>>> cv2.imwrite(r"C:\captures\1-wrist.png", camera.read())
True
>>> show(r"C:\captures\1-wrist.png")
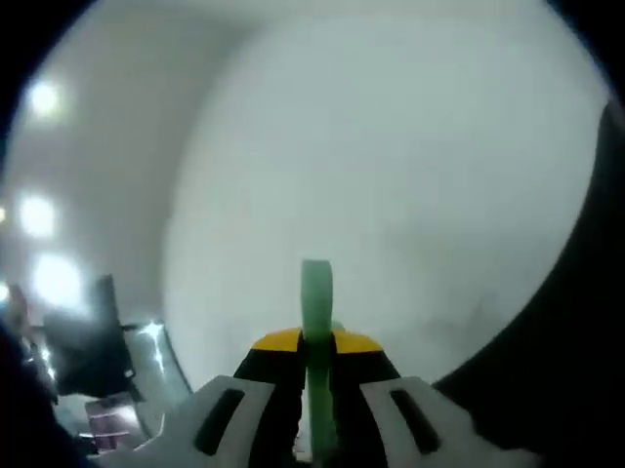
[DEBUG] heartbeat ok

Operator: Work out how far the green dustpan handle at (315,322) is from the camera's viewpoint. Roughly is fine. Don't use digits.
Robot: ten centimetres
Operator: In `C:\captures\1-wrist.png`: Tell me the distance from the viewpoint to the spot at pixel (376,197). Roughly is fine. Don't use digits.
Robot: thirty-four centimetres
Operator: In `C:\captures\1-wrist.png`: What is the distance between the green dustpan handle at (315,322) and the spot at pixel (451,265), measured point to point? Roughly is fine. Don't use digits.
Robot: twenty-seven centimetres
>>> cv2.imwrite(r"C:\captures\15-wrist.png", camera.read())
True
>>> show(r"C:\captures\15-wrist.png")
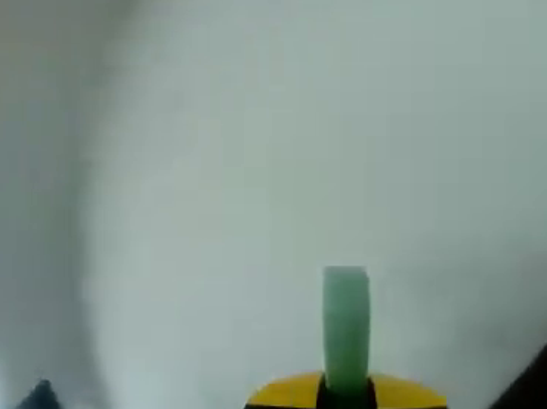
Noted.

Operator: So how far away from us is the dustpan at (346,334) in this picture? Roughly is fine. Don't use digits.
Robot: nine centimetres
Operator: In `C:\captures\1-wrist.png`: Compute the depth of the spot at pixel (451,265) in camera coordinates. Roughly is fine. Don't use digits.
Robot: twenty-six centimetres
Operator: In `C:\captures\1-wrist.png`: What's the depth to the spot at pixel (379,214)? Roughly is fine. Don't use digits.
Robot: thirty-four centimetres
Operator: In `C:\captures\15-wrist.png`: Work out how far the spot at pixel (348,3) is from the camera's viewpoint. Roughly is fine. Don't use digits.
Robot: forty-four centimetres
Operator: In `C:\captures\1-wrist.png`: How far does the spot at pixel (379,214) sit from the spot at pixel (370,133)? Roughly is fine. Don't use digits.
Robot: fifteen centimetres
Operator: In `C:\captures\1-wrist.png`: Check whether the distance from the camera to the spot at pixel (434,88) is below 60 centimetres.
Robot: yes
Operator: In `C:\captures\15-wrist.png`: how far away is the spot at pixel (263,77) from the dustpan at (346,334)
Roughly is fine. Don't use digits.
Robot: fifty-four centimetres
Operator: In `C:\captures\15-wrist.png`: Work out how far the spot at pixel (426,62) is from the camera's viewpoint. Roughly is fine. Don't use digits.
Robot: thirty-seven centimetres
